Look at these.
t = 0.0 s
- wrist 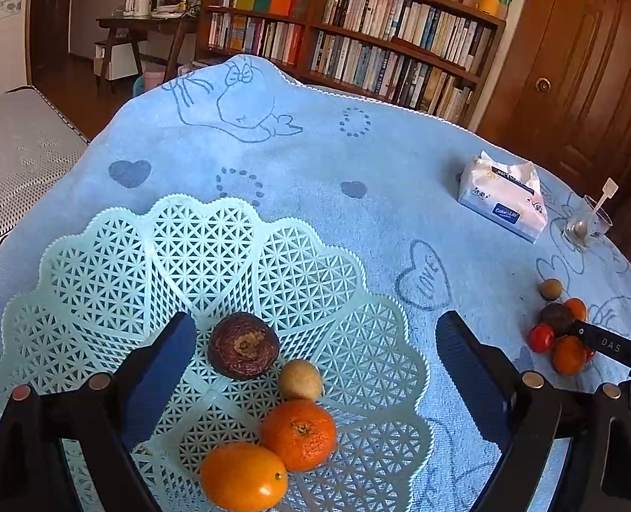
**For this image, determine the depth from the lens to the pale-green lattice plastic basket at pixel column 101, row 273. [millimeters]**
About 155 mm

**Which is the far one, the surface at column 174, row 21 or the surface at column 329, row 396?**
The surface at column 174, row 21

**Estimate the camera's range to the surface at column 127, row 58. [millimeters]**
About 2085 mm

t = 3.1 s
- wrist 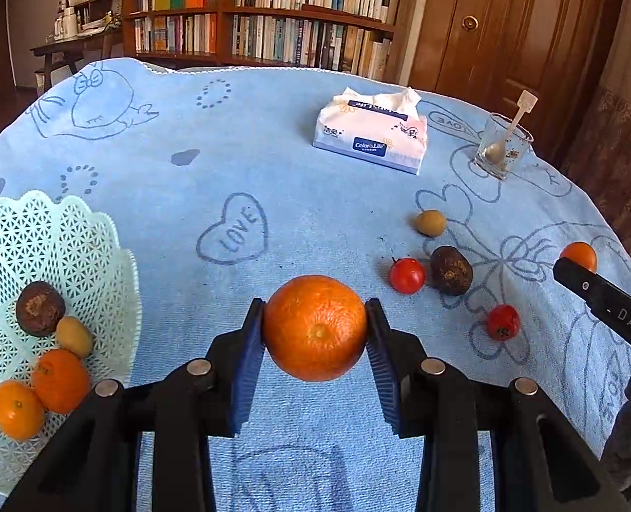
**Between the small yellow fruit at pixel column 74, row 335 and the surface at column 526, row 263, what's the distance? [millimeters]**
About 390 mm

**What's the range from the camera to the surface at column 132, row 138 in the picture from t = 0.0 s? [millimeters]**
About 228 mm

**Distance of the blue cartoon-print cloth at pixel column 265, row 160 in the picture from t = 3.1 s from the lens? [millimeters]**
About 323 mm

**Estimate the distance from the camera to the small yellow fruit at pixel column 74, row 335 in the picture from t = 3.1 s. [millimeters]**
About 149 mm

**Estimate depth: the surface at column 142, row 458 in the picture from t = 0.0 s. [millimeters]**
About 121 mm

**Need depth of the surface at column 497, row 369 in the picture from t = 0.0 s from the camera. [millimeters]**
About 76 mm

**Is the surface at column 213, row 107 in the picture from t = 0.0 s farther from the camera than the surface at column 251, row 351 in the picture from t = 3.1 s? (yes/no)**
Yes

